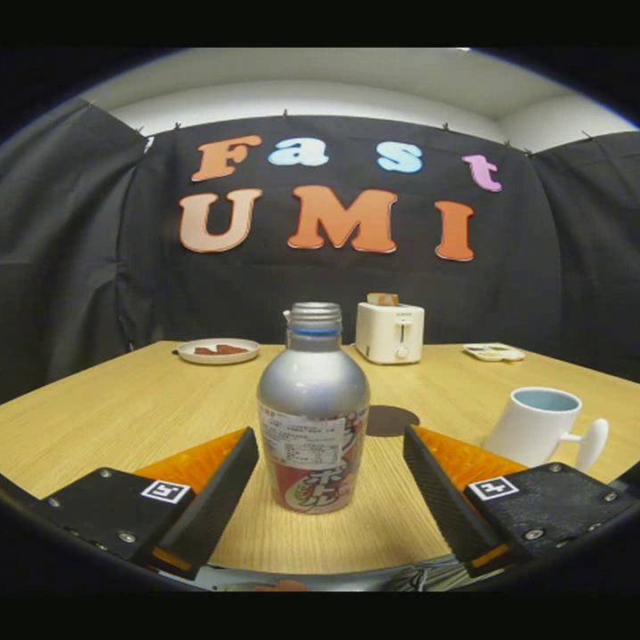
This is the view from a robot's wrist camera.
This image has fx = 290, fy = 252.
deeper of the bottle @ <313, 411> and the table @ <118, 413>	table
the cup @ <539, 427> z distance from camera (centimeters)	15.9
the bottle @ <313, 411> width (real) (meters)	0.064
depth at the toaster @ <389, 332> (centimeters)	60.3
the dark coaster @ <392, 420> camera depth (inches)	13.5
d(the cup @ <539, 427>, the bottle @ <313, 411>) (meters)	0.169
